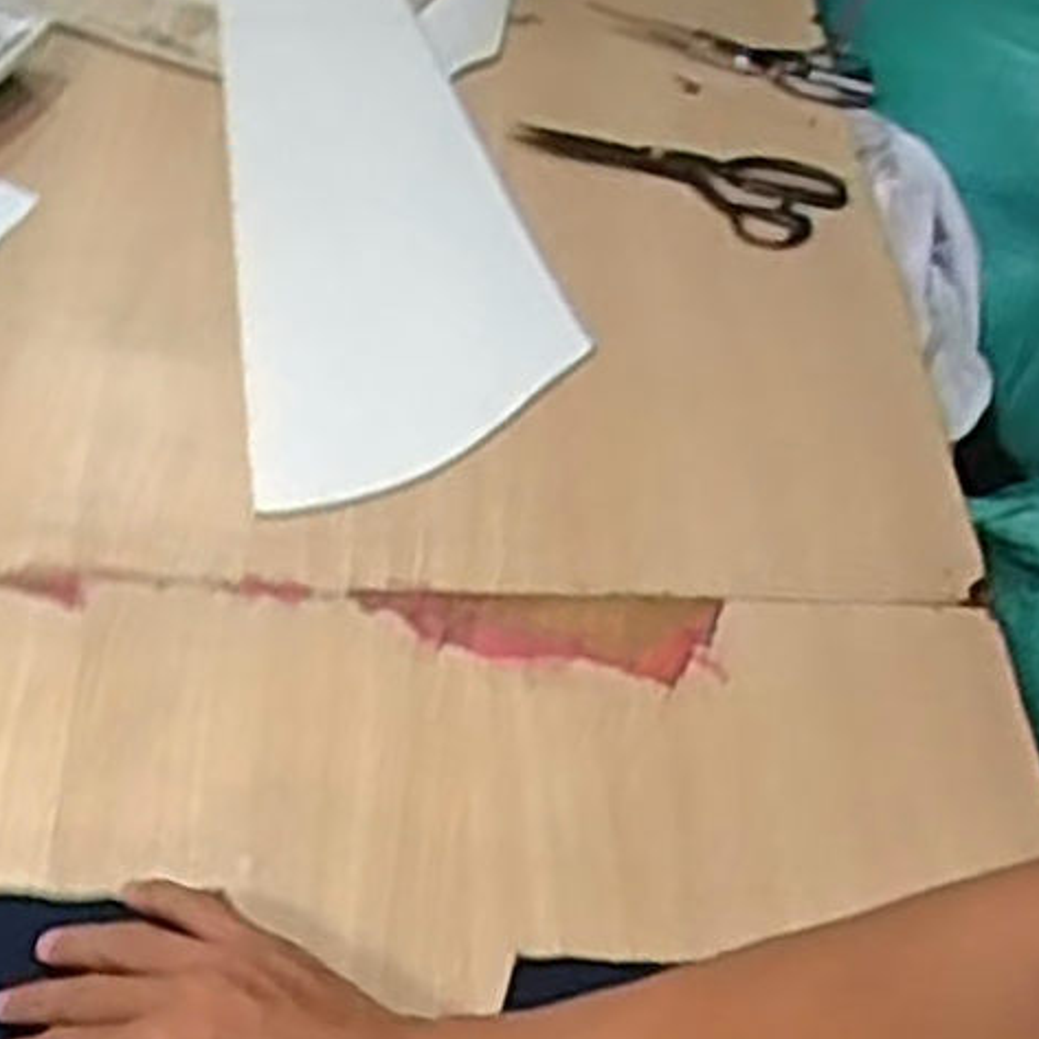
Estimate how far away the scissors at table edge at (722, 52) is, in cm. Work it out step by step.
Edges: (601, 6), (874, 97)
True size across the view ≈ 20.5 cm
Size in pixels = sqrt((874 - 601)^2 + (97 - 6)^2) = 288 px
Focal length ≈ 1720 px
Depth = focal length * true size / size in pixels = 1720 * 20.5 / 288 = 122.4 cm
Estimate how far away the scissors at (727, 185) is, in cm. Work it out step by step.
Edges: (515, 138), (847, 183)
True size across the view ≈ 22.2 cm
Size in pixels = sqrt((847 - 515)^2 + (183 - 138)^2) = 335 px
Depth = focal length * true size / size in pixels = 1720 * 22.2 / 335 = 114.0 cm
